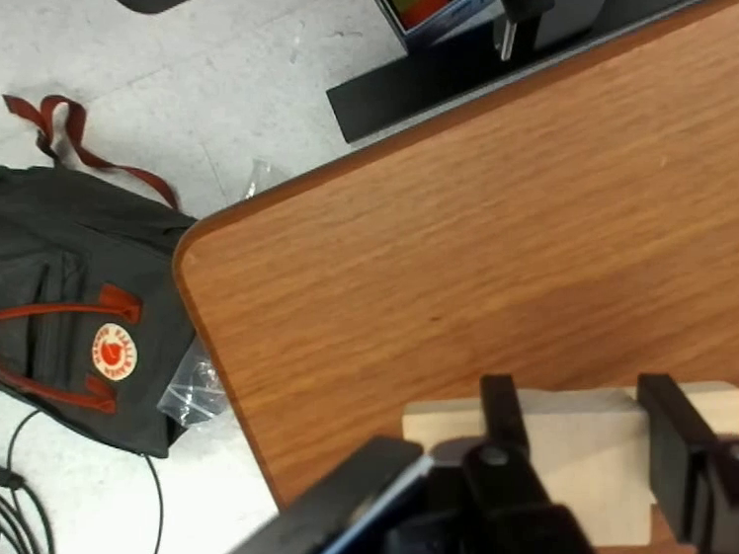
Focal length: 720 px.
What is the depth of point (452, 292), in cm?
23.8
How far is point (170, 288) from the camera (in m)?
0.795
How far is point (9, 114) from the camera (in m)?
0.928
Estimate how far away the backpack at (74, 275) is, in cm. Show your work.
Physical size ≈ 29.4 cm
Edges: (56, 420), (88, 175)
Apparent size = sqrt((88 - 56)^2 + (420 - 175)^2) = 247 px
Distance from the camera = focal length * physical size / apparent size = 720 * 29.4 / 247 = 85.7 cm
